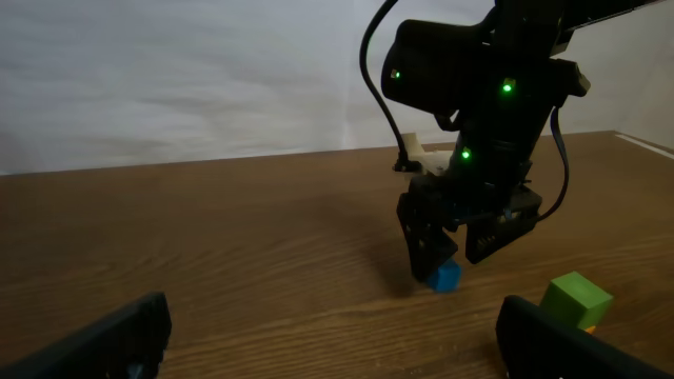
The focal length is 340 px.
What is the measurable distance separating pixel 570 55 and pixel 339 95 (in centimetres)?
54.3

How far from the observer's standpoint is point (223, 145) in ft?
2.026

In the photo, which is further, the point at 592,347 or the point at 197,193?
the point at 197,193

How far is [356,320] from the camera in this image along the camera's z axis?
321 mm

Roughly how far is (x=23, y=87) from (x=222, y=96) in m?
0.273

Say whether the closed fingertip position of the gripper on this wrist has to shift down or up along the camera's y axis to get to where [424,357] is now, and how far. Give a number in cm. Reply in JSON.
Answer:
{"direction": "down", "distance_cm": 10.8}

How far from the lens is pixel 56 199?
47.7cm

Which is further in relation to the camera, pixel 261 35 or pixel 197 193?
pixel 261 35

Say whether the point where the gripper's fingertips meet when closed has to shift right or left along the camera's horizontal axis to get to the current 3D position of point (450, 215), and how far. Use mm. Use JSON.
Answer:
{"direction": "right", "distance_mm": 96}

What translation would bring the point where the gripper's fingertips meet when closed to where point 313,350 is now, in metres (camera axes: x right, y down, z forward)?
(-0.014, 0.101, 0.195)

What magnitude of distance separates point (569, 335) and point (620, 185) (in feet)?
2.391

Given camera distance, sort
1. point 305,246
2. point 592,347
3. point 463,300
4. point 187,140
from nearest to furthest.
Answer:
point 592,347 → point 463,300 → point 305,246 → point 187,140

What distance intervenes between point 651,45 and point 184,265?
3.660 ft

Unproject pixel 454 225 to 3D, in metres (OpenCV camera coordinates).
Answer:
(0.099, 0.028, 0.270)

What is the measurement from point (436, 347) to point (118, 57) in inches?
22.24

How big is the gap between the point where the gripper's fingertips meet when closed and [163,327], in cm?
4.8

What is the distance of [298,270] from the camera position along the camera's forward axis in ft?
1.240

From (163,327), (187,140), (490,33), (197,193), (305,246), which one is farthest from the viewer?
(187,140)

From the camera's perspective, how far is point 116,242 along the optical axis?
402 mm

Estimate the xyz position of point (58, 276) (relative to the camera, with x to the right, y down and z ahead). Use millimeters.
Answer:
(-280, 89, 349)

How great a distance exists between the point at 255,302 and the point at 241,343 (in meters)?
0.047

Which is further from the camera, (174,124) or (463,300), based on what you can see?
(174,124)

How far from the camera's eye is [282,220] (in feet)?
1.512

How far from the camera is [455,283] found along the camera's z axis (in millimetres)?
359

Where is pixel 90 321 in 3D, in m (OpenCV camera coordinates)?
(-0.215, 0.118, 0.304)

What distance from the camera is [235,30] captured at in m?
0.531

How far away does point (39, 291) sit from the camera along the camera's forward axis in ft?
1.087
